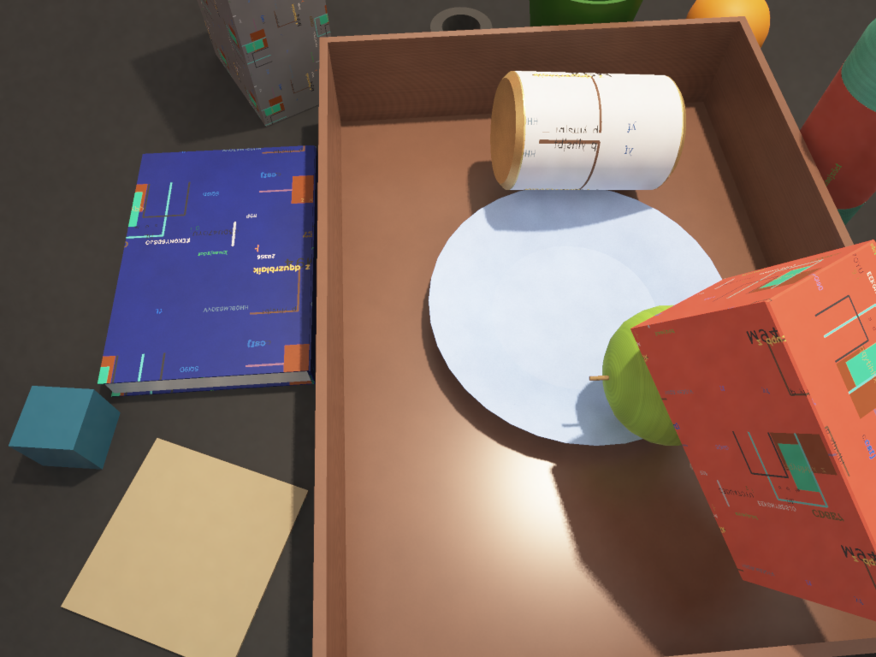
Q1. Identify whichever of the book at (217, 274) and the tile at (188, 553) lies farther from the camera. Answer in a sentence.
A1. The book is further.

Q2. When you look at this picture and think about how far things are from the camera, which would you say is nearer, pixel (332, 24) or the can at (586, 131)? Answer in a sentence.
A2. The can at (586, 131) is closer.

Q3. For this image, determine the depth of pixel (183, 238). Report lengths in m. Answer in a sentence.
A3. It's about 0.436m away.

Q4. In this photo, does the cube at (65, 428) lie less than 0.8m from the point the shot was taken from? True or false?
A4. True.

Q5. I need the actual distance from the tile at (188, 553) to the book at (217, 274), not the on-screen one. Report lengths in m. Answer in a sentence.
A5. It's about 0.171m.

Q6. whether pixel (153, 478) is farther from the viewer than pixel (458, 170)
True or false?
A6. False.

Q7. Give an estimate of the distance between the can at (586, 131) and pixel (183, 238). Report lengths in m. Tell me briefly.
A7. roughly 0.269m

Q8. What is the Euclidean distance between pixel (427, 71) and the cube at (65, 428) in m? Answer in a sentence.
A8. My estimate is 0.333m.

